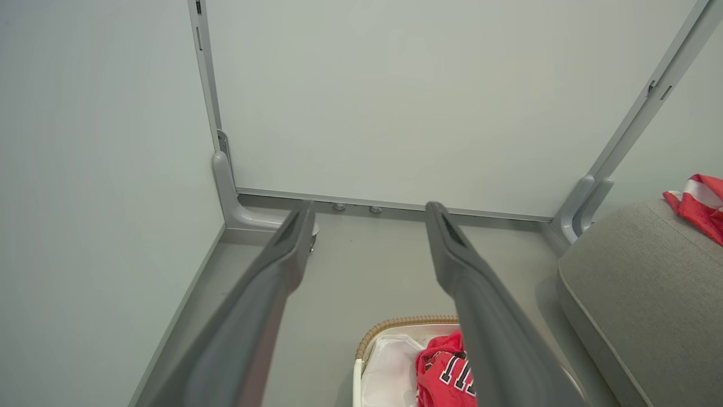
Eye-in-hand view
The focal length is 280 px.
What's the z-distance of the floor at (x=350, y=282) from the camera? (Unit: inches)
25.0 inches.

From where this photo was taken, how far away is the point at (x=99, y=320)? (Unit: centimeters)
28.0 centimeters.

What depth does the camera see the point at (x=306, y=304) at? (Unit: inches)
22.7 inches.

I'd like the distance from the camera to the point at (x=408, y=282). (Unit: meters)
0.658 meters.

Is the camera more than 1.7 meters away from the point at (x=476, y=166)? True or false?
False.

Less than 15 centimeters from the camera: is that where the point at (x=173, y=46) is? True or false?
False.

